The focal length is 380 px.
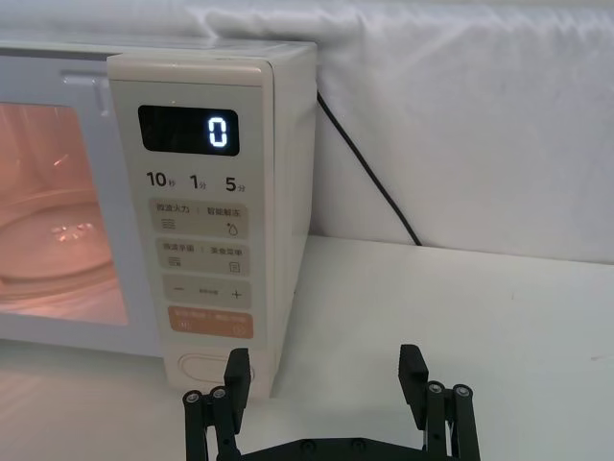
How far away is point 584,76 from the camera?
40.2 centimetres

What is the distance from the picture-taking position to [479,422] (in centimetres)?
30.0

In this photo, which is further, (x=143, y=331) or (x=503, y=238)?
(x=503, y=238)

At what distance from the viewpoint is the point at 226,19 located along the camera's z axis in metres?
0.42

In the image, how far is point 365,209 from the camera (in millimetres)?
525

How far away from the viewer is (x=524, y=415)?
1.006 feet

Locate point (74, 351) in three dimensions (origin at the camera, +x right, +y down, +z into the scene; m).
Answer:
(-0.211, 0.108, 0.341)

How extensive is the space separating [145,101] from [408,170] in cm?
36.5

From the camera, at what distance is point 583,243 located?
19.61 inches

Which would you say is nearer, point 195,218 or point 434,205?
point 195,218

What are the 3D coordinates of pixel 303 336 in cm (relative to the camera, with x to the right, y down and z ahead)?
(-0.3, 10.2, 37.4)

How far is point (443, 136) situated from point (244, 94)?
0.34 m

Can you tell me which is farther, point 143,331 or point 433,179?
point 433,179

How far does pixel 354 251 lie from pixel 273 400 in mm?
253

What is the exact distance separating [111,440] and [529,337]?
15.34 inches

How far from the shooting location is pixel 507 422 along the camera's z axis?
30.1 centimetres

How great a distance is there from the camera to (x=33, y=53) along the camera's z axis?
0.611 ft

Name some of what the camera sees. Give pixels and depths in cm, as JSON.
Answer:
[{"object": "button", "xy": [203, 369], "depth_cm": 28.0}]
